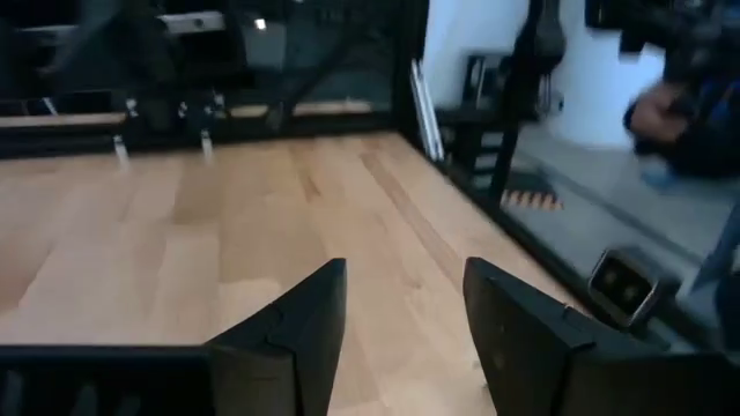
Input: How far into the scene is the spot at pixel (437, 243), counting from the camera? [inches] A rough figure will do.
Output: 15 inches
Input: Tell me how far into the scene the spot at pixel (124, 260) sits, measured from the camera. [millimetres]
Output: 323 millimetres
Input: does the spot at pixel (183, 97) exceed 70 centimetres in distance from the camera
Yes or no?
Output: no
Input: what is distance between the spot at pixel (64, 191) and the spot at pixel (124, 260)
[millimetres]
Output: 174 millimetres
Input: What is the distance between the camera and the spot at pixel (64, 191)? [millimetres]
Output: 417 millimetres
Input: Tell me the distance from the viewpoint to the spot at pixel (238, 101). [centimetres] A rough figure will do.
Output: 57 centimetres
